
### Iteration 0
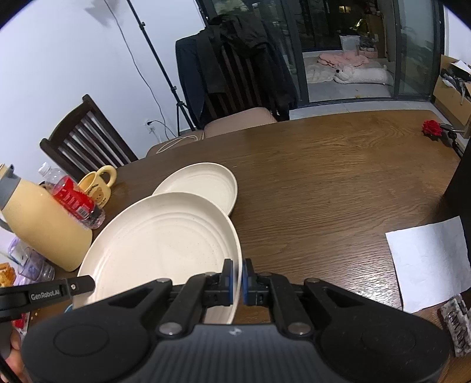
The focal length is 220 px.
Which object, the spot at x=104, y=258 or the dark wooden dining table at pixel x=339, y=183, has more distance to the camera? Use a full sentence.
Between the dark wooden dining table at pixel x=339, y=183 and the spot at x=104, y=258, the one that lies farther from the camera is the dark wooden dining table at pixel x=339, y=183.
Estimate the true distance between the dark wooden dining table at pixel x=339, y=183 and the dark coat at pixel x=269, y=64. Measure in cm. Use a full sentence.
The distance from the dark wooden dining table at pixel x=339, y=183 to the dark coat at pixel x=269, y=64 is 83.8cm.
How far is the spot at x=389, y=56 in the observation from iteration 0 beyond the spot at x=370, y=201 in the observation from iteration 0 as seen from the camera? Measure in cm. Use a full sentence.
Along the optical axis, the spot at x=389, y=56 in the observation from iteration 0 is offset behind the spot at x=370, y=201 in the observation from iteration 0 by 174.2cm.
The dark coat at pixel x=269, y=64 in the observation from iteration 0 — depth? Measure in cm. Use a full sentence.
Seen from the camera, the dark coat at pixel x=269, y=64 in the observation from iteration 0 lies at a depth of 87.8cm.

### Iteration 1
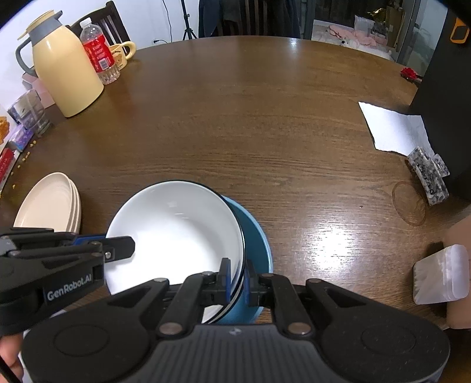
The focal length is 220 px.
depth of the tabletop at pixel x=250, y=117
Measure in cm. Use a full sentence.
The tabletop at pixel x=250, y=117 lies at roughly 35.3cm from the camera.
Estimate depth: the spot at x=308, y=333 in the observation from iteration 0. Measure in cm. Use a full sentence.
The image puts the spot at x=308, y=333 in the observation from iteration 0 at a depth of 5.4cm.
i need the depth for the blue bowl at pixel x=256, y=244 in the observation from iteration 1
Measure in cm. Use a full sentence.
The distance from the camera to the blue bowl at pixel x=256, y=244 in the observation from iteration 1 is 19.4cm.
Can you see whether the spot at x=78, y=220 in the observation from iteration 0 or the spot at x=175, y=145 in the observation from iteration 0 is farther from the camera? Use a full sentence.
Comparing the spot at x=78, y=220 in the observation from iteration 0 with the spot at x=175, y=145 in the observation from iteration 0, the object at greater depth is the spot at x=175, y=145 in the observation from iteration 0.
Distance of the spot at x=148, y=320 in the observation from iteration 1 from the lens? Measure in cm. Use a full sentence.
The distance from the camera to the spot at x=148, y=320 in the observation from iteration 1 is 6.4cm.
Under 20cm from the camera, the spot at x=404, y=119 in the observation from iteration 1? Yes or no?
No
